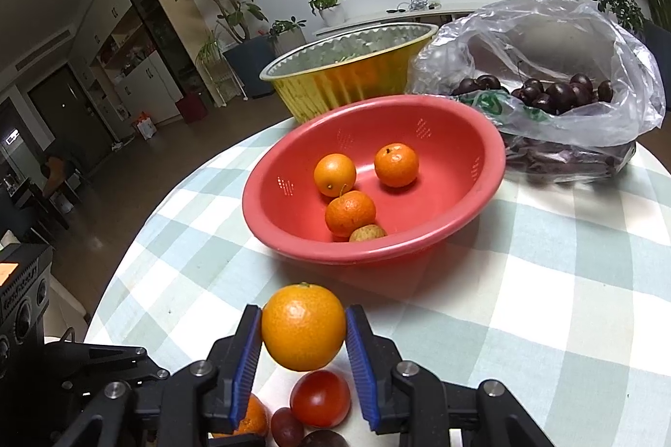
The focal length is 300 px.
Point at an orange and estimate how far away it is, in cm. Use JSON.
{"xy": [302, 318], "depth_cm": 10.8}
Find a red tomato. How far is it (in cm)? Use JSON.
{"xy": [321, 394], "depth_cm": 12.9}
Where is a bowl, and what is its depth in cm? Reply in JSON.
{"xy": [460, 151], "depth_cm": 20.5}
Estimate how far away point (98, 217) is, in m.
2.275
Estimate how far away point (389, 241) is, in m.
0.139
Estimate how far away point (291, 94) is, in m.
0.326
